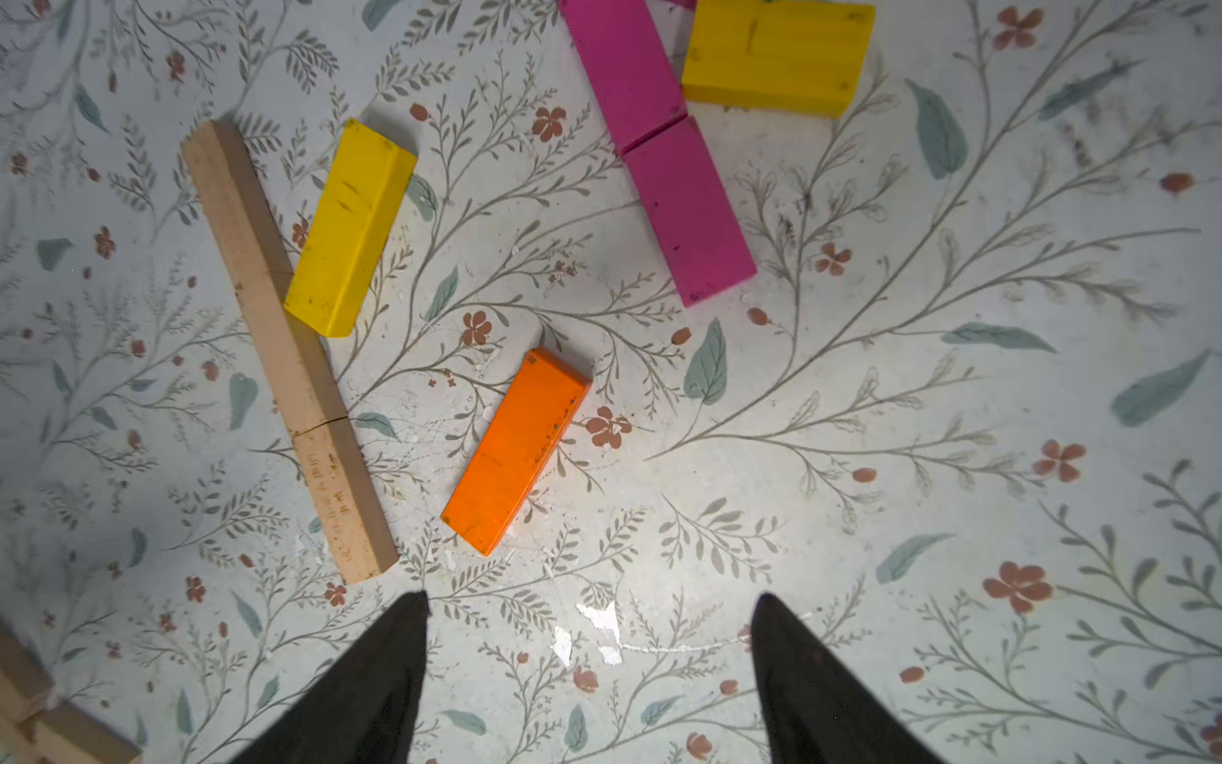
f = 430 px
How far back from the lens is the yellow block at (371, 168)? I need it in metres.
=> 0.193 m
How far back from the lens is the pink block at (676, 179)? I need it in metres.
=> 0.162 m
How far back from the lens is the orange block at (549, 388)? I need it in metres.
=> 0.184 m
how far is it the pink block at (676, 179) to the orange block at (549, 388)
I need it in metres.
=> 0.093 m
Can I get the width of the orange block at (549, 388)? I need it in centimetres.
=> 3.0 cm
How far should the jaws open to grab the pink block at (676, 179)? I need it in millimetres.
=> 29 mm
